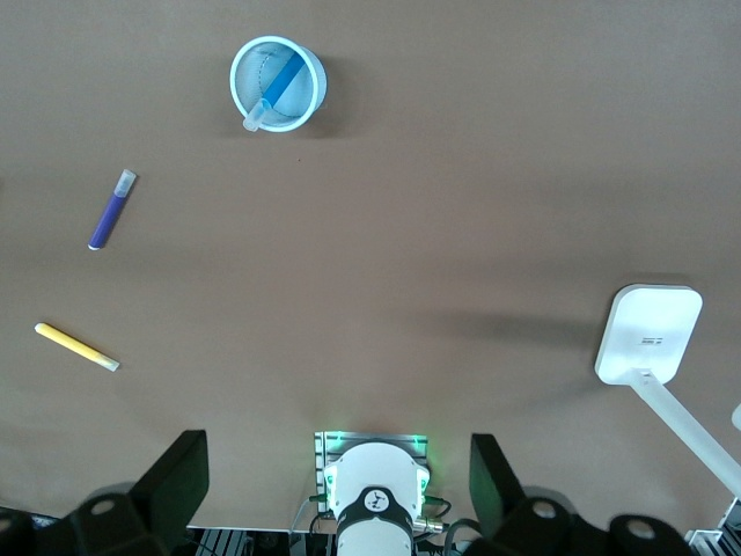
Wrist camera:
fingertips to the cup at 307,60: 0.40 m
fingertips to the marker at 279,79: 0.43 m
